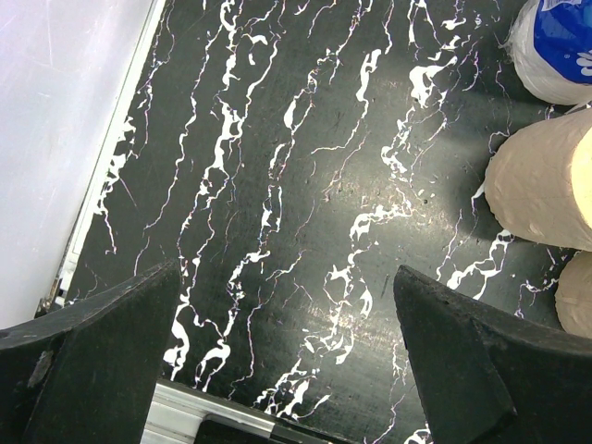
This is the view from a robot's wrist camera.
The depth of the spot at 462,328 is 90mm.
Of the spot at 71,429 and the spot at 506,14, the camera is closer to the spot at 71,429.
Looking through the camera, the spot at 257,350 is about 353mm away.
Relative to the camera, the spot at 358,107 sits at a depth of 346mm.
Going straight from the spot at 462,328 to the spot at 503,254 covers 307mm.
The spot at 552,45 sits 279mm from the camera.
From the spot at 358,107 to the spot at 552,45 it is 157mm.
